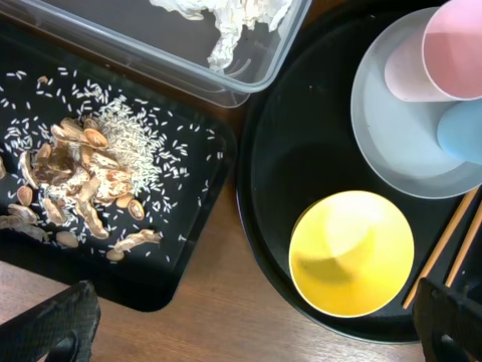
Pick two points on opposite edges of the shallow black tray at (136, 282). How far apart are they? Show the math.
True size ≈ 19.4 cm
Opposite edges: (4, 260), (93, 65)
Size in the image = √((93 − 4)² + (260 − 65)²) = 214 px
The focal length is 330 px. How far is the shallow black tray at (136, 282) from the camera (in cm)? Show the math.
Distance from the camera = focal length × true size ÷ size in the image = 330 × 19.4 ÷ 214 = 29.9 cm
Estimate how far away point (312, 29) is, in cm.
31.1
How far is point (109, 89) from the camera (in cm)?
30.2
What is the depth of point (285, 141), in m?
0.33
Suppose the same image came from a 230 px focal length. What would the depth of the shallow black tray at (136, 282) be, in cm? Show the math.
Distance from the camera = focal length × true size ÷ size in the image = 230 × 19.4 ÷ 214 = 20.9 cm
